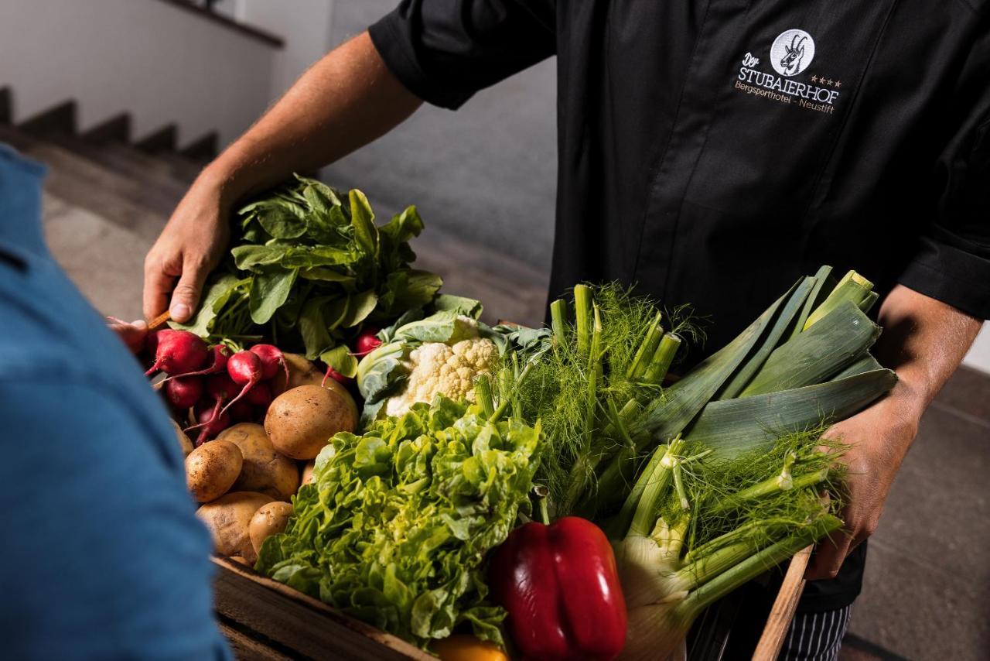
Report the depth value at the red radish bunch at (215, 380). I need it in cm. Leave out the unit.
112.2
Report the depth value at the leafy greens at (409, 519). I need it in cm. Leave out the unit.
90.5
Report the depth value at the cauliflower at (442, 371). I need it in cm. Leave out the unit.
108.9
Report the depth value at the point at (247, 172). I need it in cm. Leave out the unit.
123.7
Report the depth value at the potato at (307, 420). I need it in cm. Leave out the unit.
104.6
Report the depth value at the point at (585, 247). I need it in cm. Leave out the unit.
134.2
